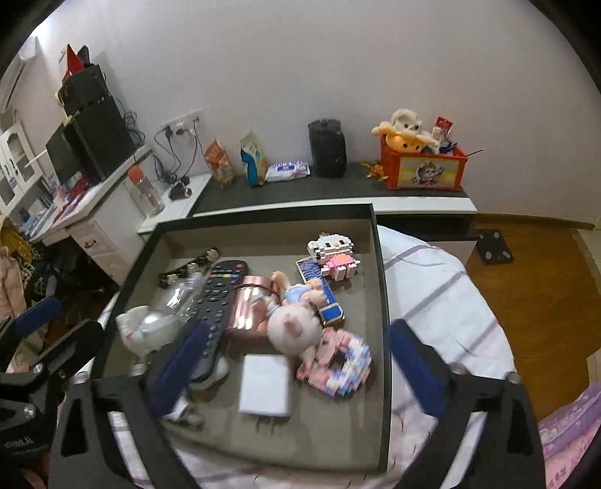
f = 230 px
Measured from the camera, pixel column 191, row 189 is 102.4 centimeters away.
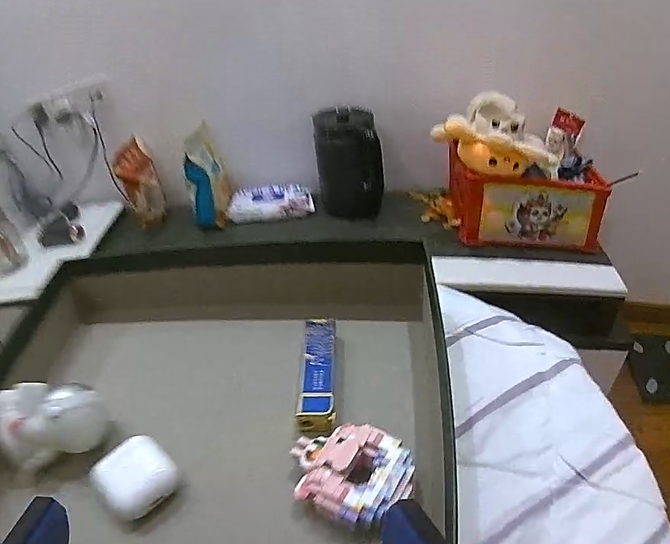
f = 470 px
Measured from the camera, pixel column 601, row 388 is 99.7 centimeters away.
